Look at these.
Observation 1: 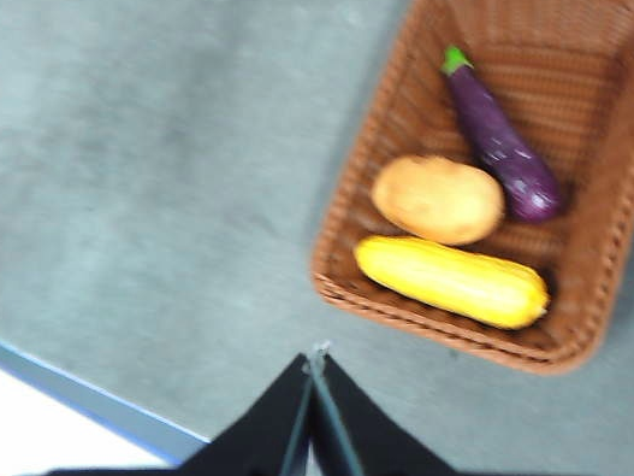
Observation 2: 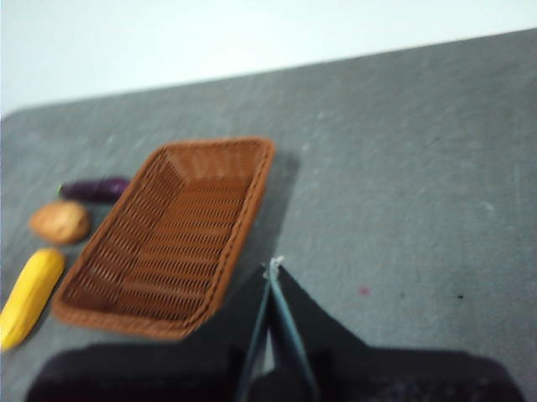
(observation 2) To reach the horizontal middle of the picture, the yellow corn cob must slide right.
